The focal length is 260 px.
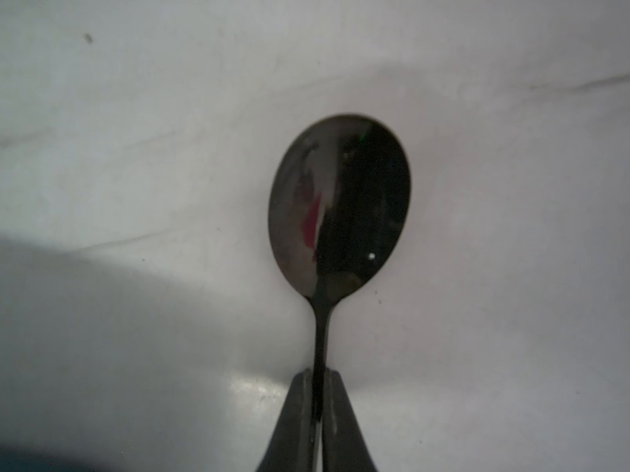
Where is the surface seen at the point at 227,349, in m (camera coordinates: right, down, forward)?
(-0.030, 0.037, 0.092)

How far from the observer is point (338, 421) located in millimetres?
70

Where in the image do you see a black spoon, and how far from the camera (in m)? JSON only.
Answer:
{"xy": [340, 205], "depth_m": 0.076}

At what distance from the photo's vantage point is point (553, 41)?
78 millimetres

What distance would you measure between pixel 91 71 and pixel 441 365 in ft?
0.46

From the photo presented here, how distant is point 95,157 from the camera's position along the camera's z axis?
78 millimetres

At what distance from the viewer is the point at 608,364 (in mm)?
98

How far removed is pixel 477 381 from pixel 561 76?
0.322 ft

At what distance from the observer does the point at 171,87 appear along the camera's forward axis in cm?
7.5

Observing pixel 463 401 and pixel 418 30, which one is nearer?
pixel 418 30

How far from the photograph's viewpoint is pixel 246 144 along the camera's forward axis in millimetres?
79

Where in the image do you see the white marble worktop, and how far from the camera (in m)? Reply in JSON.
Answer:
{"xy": [542, 245], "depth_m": 0.089}

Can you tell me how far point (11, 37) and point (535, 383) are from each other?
19.6 centimetres

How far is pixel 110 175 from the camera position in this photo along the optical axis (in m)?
0.08

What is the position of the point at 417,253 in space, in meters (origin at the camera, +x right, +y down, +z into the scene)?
(0.034, 0.006, 0.088)

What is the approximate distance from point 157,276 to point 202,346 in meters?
0.03

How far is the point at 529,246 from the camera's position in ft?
0.29
